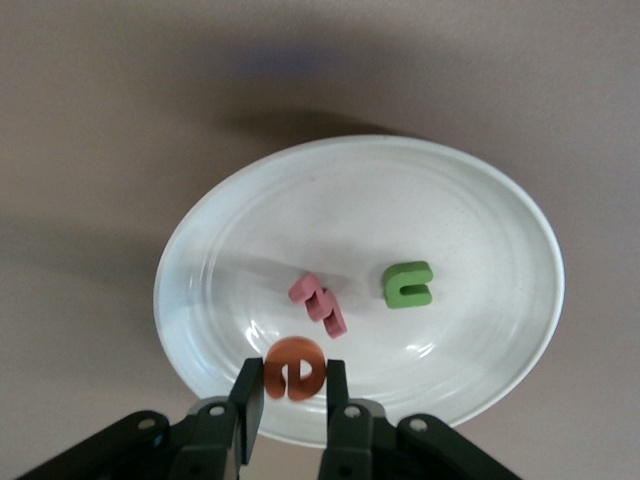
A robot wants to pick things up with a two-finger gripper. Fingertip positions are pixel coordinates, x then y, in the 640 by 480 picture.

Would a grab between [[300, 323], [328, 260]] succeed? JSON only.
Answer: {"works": true}

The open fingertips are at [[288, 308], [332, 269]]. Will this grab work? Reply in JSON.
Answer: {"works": true}

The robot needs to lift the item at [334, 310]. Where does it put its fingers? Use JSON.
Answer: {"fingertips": [[298, 315], [342, 278]]}

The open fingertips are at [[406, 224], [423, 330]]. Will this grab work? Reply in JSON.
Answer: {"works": true}

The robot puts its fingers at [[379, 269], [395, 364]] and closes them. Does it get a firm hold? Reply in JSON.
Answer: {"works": false, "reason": "slips"}

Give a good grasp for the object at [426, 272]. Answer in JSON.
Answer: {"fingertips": [[401, 246], [411, 317]]}

